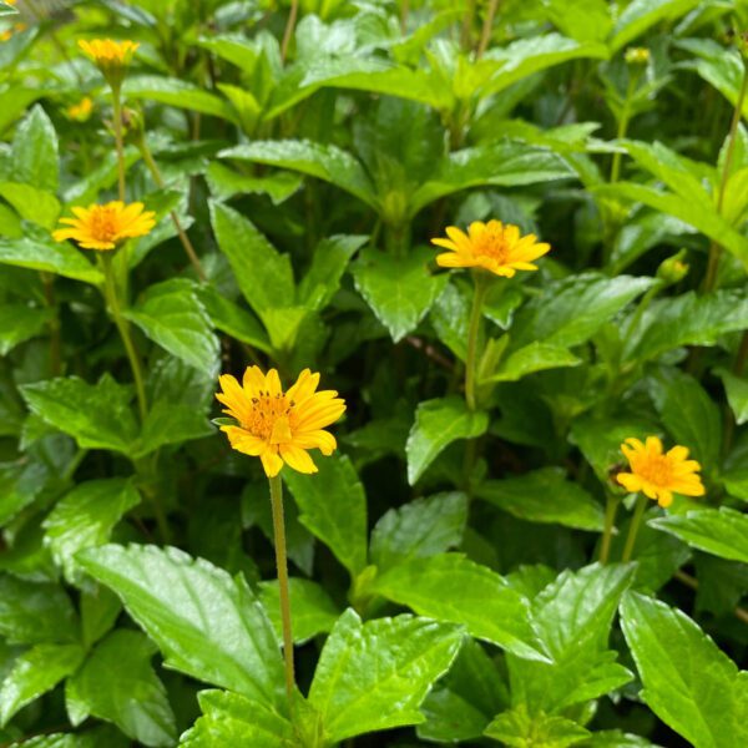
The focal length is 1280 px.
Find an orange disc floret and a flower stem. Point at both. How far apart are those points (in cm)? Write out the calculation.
Orange disc floret: at (279, 418), depth ≈ 24.1 cm
Flower stem: at (283, 582), depth ≈ 24.5 cm
Offset across the image ≈ 3.2 cm
Depth offset = 24.5 − 24.1 = 0.4 cm
Straight-line distance = √(offset across the image² + depth offset²) = √(3.2² + 0.4²) = 3.2 cm
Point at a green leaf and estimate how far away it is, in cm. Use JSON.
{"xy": [195, 617], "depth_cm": 27.7}
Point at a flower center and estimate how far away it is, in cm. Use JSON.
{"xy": [271, 418], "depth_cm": 24.2}
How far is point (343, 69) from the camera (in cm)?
33.8
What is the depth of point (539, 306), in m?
0.34
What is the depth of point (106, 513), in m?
0.31
